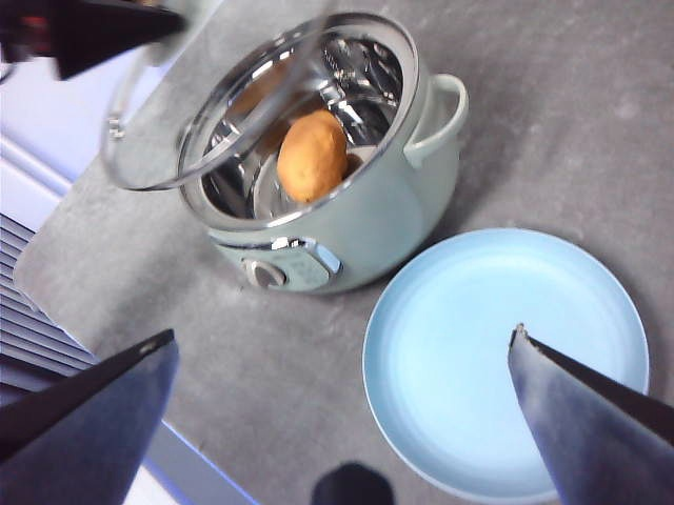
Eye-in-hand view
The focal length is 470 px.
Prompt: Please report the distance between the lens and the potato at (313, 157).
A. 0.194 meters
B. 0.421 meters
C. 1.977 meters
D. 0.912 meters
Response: B

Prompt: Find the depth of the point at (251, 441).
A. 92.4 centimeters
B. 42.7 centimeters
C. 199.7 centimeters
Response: B

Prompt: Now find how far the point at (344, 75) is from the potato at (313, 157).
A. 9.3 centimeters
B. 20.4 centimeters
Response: A

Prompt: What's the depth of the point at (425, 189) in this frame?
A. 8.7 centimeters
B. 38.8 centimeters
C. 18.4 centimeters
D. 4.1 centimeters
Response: B

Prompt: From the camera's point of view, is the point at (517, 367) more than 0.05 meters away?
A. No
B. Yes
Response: B

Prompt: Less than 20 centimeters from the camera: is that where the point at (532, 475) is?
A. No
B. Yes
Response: A

